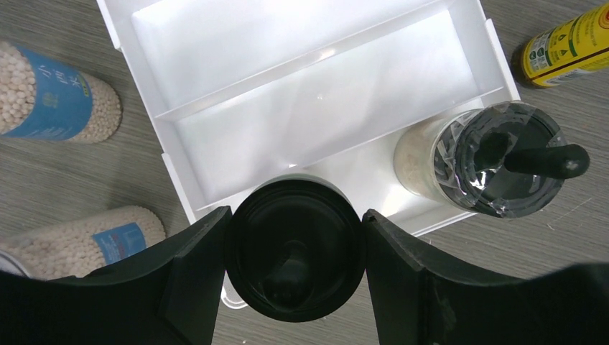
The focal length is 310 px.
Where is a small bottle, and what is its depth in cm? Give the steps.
Position in the image: (565, 54)
Endpoints: (556, 27), (578, 77)
Size in the image = sqrt((578 - 556)^2 + (77 - 27)^2) = 55 px
Actual size ≈ 4.0 cm
Distance = focal length * actual size / size in the image = 310 * 4.0 / 55 = 22.5 cm
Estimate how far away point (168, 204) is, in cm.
28.0
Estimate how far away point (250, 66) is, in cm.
26.8
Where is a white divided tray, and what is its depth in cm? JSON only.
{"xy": [288, 84], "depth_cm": 26.9}
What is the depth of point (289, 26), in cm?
26.6
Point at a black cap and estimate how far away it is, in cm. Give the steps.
Position in the image: (498, 131)
Endpoints: (495, 216), (503, 103)
Size in the image = sqrt((503 - 495)^2 + (216 - 103)^2) = 113 px
Actual size ≈ 6.0 cm
Distance = focal length * actual size / size in the image = 310 * 6.0 / 113 = 16.5 cm
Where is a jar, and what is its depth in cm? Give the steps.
Position in the image: (59, 106)
Endpoints: (55, 139), (61, 63)
Size in the image = sqrt((61 - 55)^2 + (139 - 63)^2) = 76 px
Actual size ≈ 5.4 cm
Distance = focal length * actual size / size in the image = 310 * 5.4 / 76 = 22.0 cm
